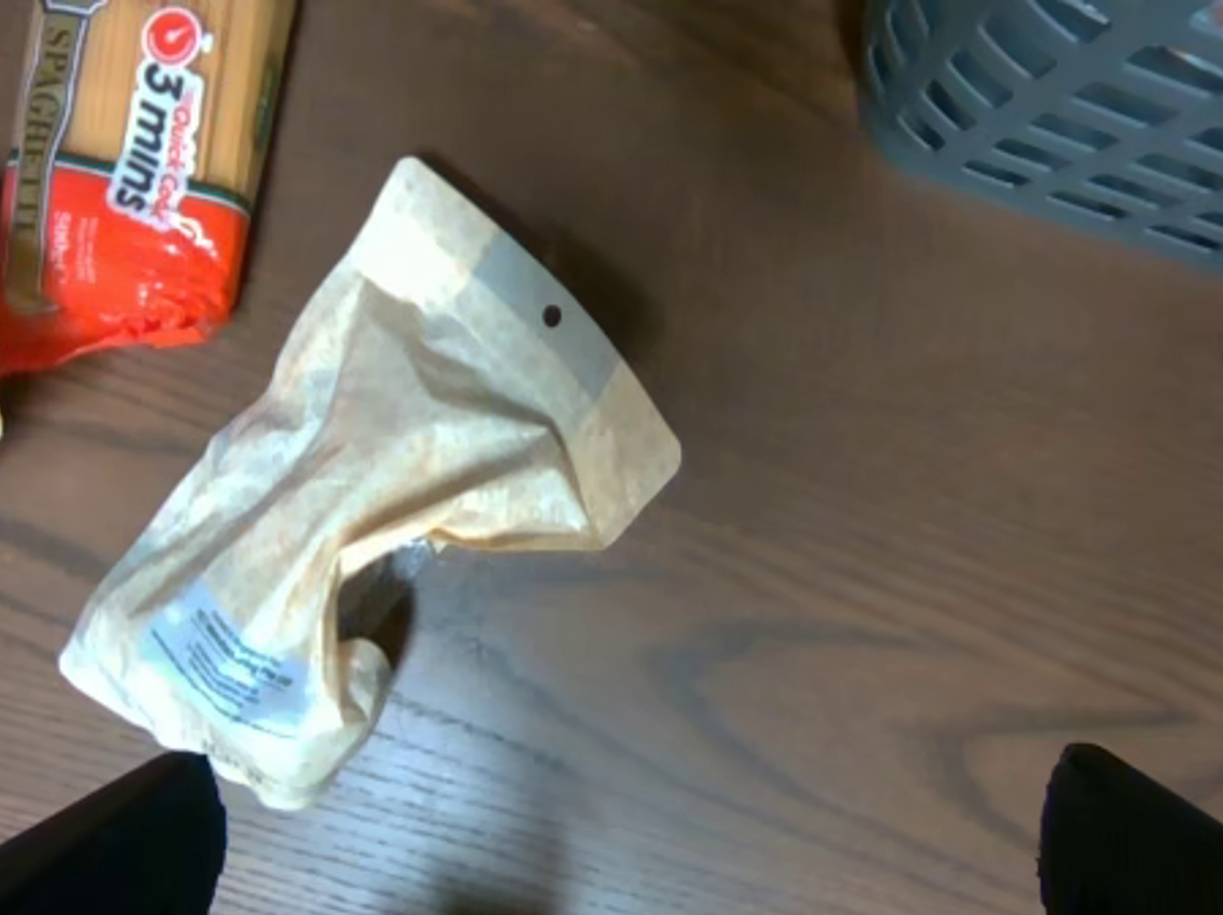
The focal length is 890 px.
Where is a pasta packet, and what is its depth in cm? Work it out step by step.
Location: (145, 121)
Edges: (10, 163), (249, 206)
Span in the image = sqrt((249 - 10)^2 + (206 - 163)^2) = 243 px
Physical span ≈ 7.7 cm
Distance = focal length * physical span / span in the image = 890 * 7.7 / 243 = 28.2 cm
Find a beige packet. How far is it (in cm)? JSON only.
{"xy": [453, 423], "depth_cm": 29.2}
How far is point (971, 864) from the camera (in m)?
0.346
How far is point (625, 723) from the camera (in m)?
0.338
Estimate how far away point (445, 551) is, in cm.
33.3
